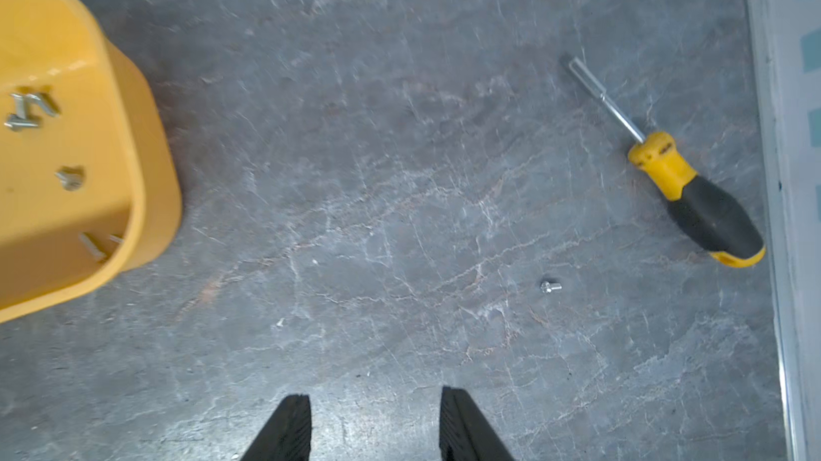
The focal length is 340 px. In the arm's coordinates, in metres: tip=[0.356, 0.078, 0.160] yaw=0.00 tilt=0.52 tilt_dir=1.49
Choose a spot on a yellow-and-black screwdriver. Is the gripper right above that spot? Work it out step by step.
Yellow-and-black screwdriver: at (698, 199)
Spot straight below the gripper: (367, 314)
Error right in the picture: about 0.229 m
Error up in the picture: about 0.078 m
Picture right, in the arm's axes = (cos(yaw), sin(yaw)) = (cos(0.00), sin(0.00)) = (1.000, 0.000)
Picture up, in the arm's axes = (-sin(yaw), cos(yaw)) = (0.000, 1.000)
Move = error right * picture right + error up * picture up = 0.229 * (1.000, 0.000) + 0.078 * (0.000, 1.000) = (0.229, 0.078) m
New position = tip + move = (0.356, 0.078) + (0.229, 0.078) = (0.585, 0.156) m
Length of the move = sqrt(0.229^2 + 0.078^2) = 0.242 m
Lined up (within 0.02 m)? 0.242 >= 0.02, so no
